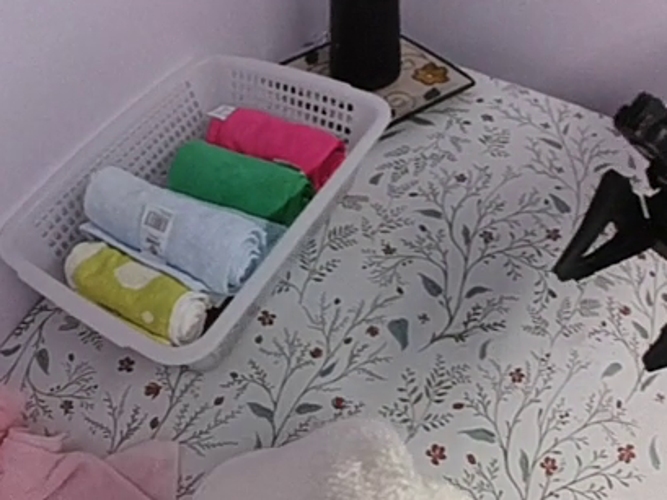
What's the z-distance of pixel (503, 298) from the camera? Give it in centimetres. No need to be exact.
52 centimetres
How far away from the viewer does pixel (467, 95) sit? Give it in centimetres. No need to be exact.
73 centimetres
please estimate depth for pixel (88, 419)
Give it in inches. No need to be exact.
18 inches
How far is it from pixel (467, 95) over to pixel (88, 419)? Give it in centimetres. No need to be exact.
61 centimetres
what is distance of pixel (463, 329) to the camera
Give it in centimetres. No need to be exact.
50 centimetres
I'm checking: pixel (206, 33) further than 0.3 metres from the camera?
yes
